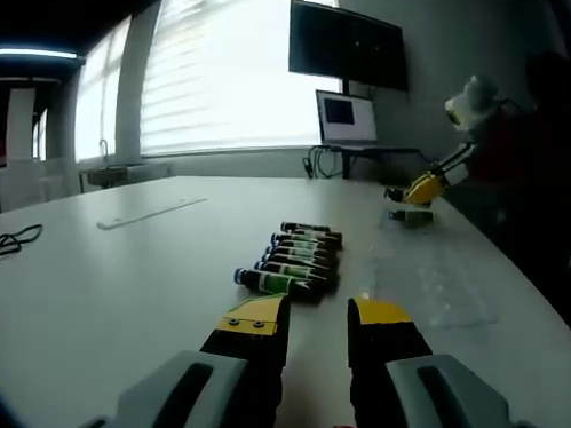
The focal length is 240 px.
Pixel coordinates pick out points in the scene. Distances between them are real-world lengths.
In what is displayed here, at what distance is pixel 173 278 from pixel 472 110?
0.390 meters

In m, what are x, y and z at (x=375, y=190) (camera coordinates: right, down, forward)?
(0.258, -0.066, 0.657)

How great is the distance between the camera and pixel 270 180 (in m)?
0.959

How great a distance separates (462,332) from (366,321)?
0.092 meters

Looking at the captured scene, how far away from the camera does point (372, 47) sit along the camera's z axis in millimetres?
926

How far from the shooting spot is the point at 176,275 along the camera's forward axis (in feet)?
0.718

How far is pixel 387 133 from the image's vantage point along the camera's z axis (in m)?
1.141

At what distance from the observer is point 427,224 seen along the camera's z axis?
33.2 centimetres

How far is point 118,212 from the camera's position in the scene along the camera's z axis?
454 millimetres

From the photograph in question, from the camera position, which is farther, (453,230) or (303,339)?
(453,230)

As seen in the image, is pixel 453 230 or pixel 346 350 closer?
pixel 346 350

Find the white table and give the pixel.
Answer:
[110, 284]

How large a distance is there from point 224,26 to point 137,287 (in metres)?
1.944

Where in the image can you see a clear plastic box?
(442, 278)

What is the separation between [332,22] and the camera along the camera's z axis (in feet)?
2.761

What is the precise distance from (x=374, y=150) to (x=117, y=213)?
76.7 cm

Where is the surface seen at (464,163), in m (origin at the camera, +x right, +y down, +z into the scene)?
(0.222, -0.061, 0.238)

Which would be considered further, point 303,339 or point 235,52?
point 235,52

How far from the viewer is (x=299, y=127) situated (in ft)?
4.465
